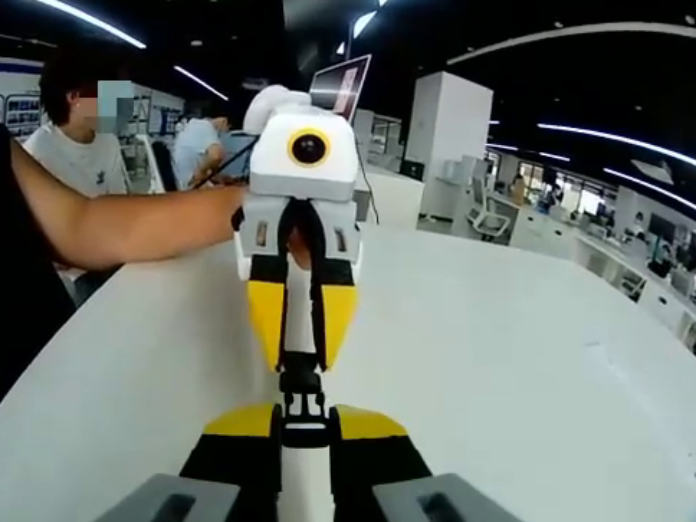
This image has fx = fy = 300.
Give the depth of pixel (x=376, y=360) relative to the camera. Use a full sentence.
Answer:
In this image, the depth of pixel (x=376, y=360) is roughly 9.3 inches.
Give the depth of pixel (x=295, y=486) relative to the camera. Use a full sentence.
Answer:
In this image, the depth of pixel (x=295, y=486) is roughly 4.8 inches.
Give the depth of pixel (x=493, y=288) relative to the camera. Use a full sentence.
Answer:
In this image, the depth of pixel (x=493, y=288) is roughly 17.2 inches.
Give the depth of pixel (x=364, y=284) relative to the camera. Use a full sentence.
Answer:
In this image, the depth of pixel (x=364, y=284) is roughly 14.5 inches.
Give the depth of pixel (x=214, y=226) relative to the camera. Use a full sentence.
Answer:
In this image, the depth of pixel (x=214, y=226) is roughly 12.4 inches.
